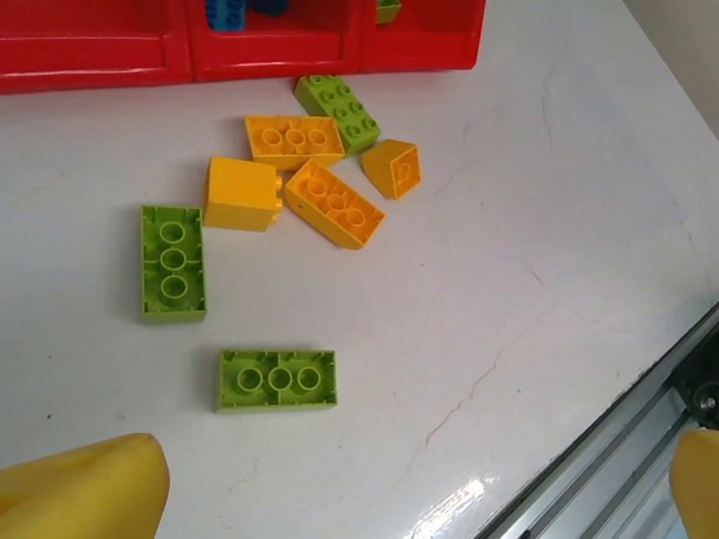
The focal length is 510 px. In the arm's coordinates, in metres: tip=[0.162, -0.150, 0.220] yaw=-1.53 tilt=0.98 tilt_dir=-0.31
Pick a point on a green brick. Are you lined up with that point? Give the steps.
Green brick: pixel (172, 228)
Where the gripper would land, going straight down: (234, 494)
Error right in the image ≈ -0.056 m
Error up in the image ≈ 0.134 m
Image right, in the arm's axes = (cos(yaw), sin(yaw)) = (cos(-1.53), sin(-1.53)) = (0.041, -0.999)
Image up, in the arm's axes = (-sin(yaw), cos(yaw)) = (0.999, 0.041)
Move = error right · image right + error up · image up = -0.056 · (0.041, -0.999) + 0.134 · (0.999, 0.041) = (0.132, 0.061) m
Target = tip + move = (0.162, -0.150) + (0.132, 0.061) = (0.294, -0.089) m
Distance to move = √(0.132² + 0.061²) = 0.145 m
Lined up (within 0.02 m)? 0.145 ≥ 0.02, so no
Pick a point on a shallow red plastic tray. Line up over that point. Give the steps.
Shallow red plastic tray: pixel (120, 19)
Where the gripper would land, going straight down: (234, 494)
Error right in the image ≈ -0.114 m
Error up in the image ≈ 0.286 m
Image right, in the arm's axes = (cos(yaw), sin(yaw)) = (cos(-1.53), sin(-1.53)) = (0.041, -0.999)
Image up, in the arm's axes = (-sin(yaw), cos(yaw)) = (0.999, 0.041)
Move = error right · image right + error up · image up = -0.114 · (0.041, -0.999) + 0.286 · (0.999, 0.041) = (0.281, 0.126) m
Target = tip + move = (0.162, -0.150) + (0.281, 0.126) = (0.443, -0.024) m
Distance to move = √(0.281² + 0.126²) = 0.308 m
Lined up before the move (within 0.02 m)? 0.308 ≥ 0.02, so no
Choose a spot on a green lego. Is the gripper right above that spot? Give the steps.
Green lego: pixel (324, 96)
Where the gripper would land, going straight down: (234, 494)
Error right in the image ≈ 0.023 m
Error up in the image ≈ 0.260 m
Image right, in the arm's axes = (cos(yaw), sin(yaw)) = (cos(-1.53), sin(-1.53)) = (0.041, -0.999)
Image up, in the arm's axes = (-sin(yaw), cos(yaw)) = (0.999, 0.041)
Move = error right · image right + error up · image up = 0.023 · (0.041, -0.999) + 0.260 · (0.999, 0.041) = (0.261, -0.012) m
Target = tip + move = (0.162, -0.150) + (0.261, -0.012) = (0.423, -0.162) m
Distance to move = √(0.261² + (-0.012)²) = 0.261 m
Lined up (within 0.02 m)? 0.261 ≥ 0.02, so no
